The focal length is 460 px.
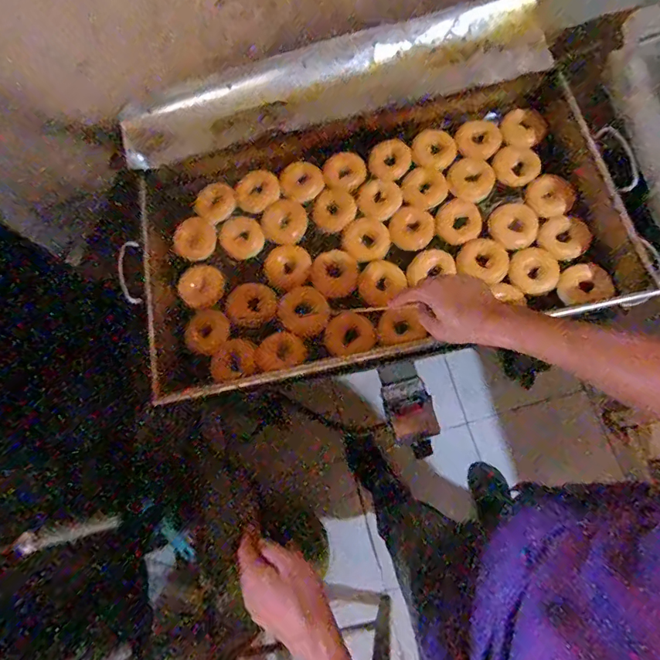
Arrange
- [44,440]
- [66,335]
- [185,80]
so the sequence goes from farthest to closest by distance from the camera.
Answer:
[185,80], [66,335], [44,440]

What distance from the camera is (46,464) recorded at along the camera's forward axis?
0.679m

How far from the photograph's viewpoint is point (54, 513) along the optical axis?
0.655m

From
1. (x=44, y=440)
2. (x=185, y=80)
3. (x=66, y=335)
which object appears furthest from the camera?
(x=185, y=80)

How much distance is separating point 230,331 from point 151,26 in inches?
22.29

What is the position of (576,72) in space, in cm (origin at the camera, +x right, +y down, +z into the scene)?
(47.0, -49.3, 83.5)

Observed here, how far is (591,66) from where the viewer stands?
81.2 cm

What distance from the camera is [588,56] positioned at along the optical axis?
815 millimetres

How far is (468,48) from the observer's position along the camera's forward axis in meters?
0.841

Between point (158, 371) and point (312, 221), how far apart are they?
0.416 metres

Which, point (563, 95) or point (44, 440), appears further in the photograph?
point (563, 95)

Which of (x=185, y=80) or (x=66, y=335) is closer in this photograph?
(x=66, y=335)

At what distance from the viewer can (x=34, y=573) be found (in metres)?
0.608

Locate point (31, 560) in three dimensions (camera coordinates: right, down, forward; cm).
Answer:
(-38.4, 29.3, 61.2)

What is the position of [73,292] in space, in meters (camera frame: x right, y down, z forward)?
(-0.450, -0.068, 0.799)

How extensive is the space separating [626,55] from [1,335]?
1.155 meters

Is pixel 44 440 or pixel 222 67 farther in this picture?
pixel 222 67

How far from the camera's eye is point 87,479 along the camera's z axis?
0.712 meters

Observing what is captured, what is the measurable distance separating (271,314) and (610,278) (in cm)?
62.1

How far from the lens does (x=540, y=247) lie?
853 mm

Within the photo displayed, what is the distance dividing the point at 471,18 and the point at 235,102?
1.560ft

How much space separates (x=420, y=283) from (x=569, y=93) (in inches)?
17.82

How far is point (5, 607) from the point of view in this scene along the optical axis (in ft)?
1.884
